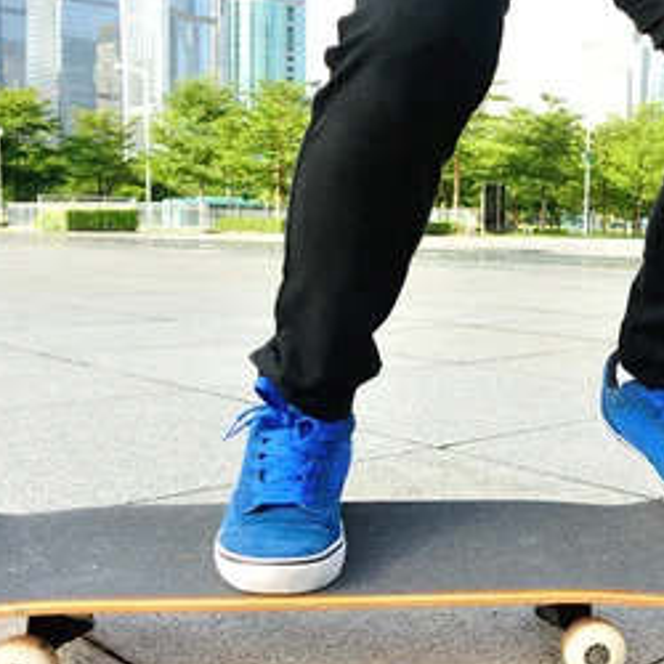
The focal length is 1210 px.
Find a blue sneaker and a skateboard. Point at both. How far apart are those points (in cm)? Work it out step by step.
Blue sneaker: pixel (285, 500), depth ≈ 95.4 cm
Skateboard: pixel (184, 567), depth ≈ 95.5 cm
Difference in the image plane ≈ 9.6 cm
Depth difference = 95.5 - 95.4 = 0.1 cm
Total distance = √(difference in the image plane² + depth difference²) = √(9.6² + 0.1²) = 9.6 cm
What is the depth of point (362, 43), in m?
0.925
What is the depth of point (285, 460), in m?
0.976
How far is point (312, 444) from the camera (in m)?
0.990
